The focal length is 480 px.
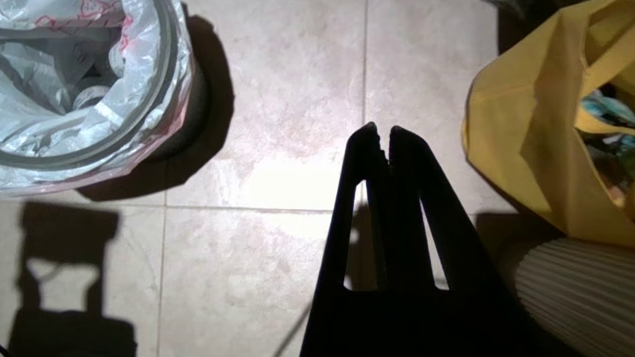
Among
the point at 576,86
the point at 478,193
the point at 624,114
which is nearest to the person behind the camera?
the point at 576,86

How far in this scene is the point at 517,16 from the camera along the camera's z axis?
29.64 inches

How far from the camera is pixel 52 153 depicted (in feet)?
1.59

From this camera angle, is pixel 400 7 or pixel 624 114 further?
pixel 400 7

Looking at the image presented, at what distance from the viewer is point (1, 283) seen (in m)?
0.77

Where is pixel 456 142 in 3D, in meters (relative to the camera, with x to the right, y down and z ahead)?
(0.221, -0.058, 0.754)

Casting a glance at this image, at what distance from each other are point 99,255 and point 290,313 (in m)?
0.31

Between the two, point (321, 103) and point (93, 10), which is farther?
point (321, 103)

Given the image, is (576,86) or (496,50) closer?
(576,86)

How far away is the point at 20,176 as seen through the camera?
47.9 cm

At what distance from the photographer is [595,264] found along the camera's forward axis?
0.51 m

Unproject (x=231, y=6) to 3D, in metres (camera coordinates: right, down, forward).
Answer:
(-0.137, -0.277, 0.772)

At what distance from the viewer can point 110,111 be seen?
485 millimetres

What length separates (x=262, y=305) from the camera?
0.75m

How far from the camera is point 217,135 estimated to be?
2.512 ft

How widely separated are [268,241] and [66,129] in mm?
351

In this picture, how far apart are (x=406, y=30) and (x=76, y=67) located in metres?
0.48

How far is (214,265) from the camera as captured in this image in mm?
758

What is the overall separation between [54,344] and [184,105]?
18.77 inches

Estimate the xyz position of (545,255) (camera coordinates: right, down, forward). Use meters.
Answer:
(0.300, 0.102, 0.618)

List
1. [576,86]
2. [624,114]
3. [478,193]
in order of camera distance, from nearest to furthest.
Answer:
[576,86] → [624,114] → [478,193]

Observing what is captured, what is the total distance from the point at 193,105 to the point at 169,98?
180 mm

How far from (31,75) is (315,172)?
0.39 m
